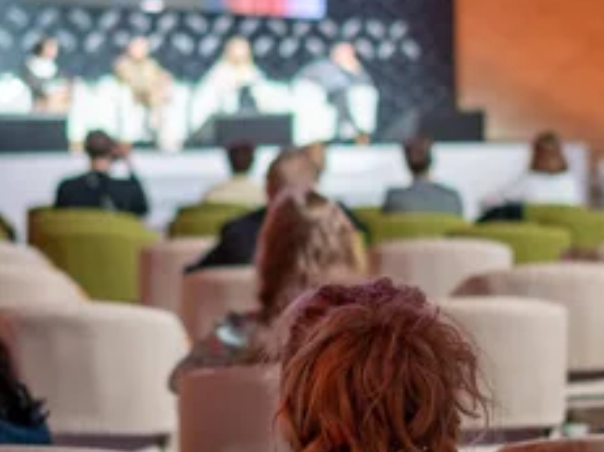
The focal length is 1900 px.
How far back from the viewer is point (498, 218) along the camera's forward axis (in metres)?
8.04

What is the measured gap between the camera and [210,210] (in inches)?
299

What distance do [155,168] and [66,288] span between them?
721 centimetres

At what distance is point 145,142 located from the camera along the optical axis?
13674 millimetres

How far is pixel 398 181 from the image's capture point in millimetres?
13832

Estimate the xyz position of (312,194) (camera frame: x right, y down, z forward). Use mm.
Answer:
(22, -65, 3936)

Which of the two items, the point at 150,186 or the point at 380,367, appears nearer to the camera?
the point at 380,367

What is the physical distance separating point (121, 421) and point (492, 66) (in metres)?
14.6

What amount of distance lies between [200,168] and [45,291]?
7621mm

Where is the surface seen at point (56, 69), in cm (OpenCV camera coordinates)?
(-183, -117, 1411)

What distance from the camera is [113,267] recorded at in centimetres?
675

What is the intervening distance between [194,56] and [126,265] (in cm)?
841

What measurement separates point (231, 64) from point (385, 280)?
12740 millimetres

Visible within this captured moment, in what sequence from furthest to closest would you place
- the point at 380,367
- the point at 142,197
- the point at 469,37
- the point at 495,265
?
the point at 469,37 → the point at 142,197 → the point at 495,265 → the point at 380,367

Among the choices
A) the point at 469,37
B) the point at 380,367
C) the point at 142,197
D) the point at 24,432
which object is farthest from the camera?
the point at 469,37

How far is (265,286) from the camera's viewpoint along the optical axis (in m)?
3.74

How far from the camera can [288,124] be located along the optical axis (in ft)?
43.2

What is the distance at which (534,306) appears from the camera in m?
3.96

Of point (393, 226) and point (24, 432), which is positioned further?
point (393, 226)

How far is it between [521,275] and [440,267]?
92cm

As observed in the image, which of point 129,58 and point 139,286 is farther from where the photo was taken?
point 129,58

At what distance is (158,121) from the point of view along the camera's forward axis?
44.9ft

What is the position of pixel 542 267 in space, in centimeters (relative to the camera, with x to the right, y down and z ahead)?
(62, 11, 490)
